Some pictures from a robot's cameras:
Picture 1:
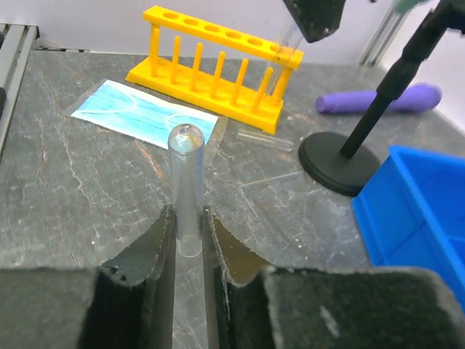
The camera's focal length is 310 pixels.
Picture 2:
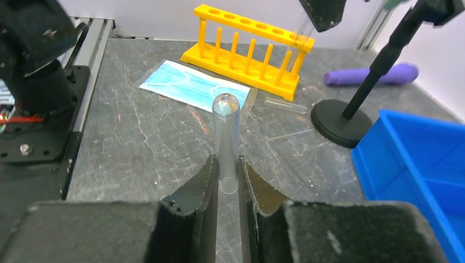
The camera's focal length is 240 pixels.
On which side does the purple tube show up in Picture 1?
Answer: right
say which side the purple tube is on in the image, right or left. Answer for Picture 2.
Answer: right
